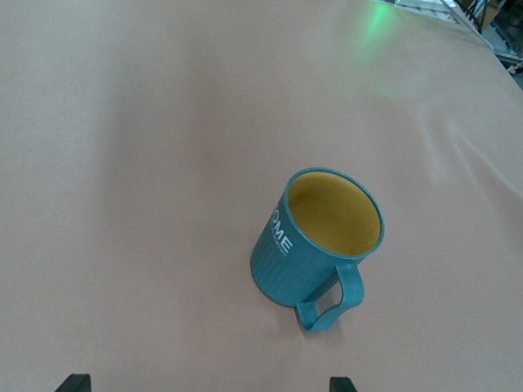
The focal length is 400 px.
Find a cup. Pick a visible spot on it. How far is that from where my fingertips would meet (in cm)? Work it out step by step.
Where the fingertips would meet: pixel (211, 383), depth ≈ 16.4 cm
Cup: pixel (324, 226), depth ≈ 34.7 cm
Ahead = object depth - fingertip depth = 34.7 - 16.4 = 18.3 cm
Right of the fingertips ≈ 8.6 cm
Down from the fingertips ≈ -6.7 cm
Straight-line distance = sqrt(ahead^2 + right^2 + down^2) = sqrt(18.3^2 + 8.6^2 + (-6.7)^2) = 21.3 cm
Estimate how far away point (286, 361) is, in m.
0.317
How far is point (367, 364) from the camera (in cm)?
33.5
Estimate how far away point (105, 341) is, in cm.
28.8
